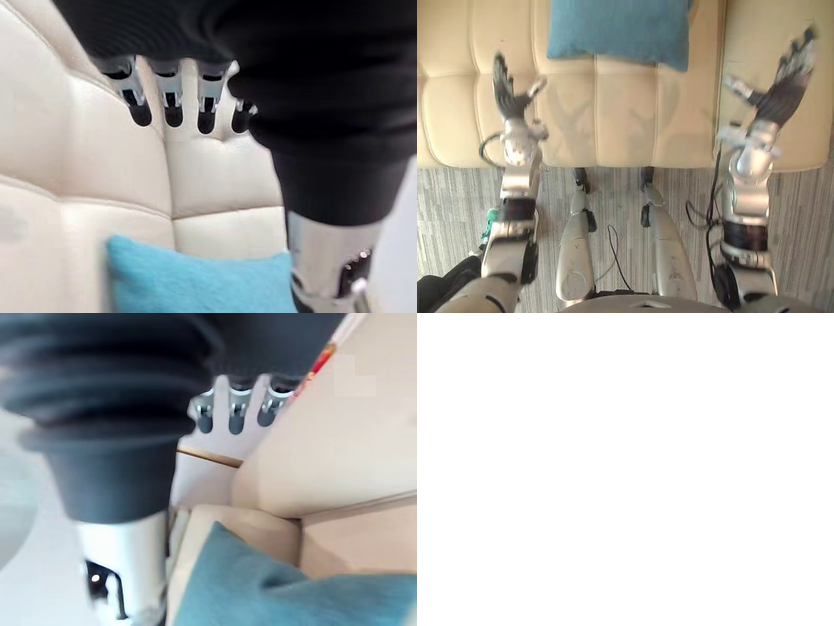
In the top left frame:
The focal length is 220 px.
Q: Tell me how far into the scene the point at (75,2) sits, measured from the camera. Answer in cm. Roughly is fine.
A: That's 6cm.
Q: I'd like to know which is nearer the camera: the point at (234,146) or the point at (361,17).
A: Going with the point at (361,17).
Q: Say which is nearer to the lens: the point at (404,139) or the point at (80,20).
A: The point at (404,139) is the nearer one.
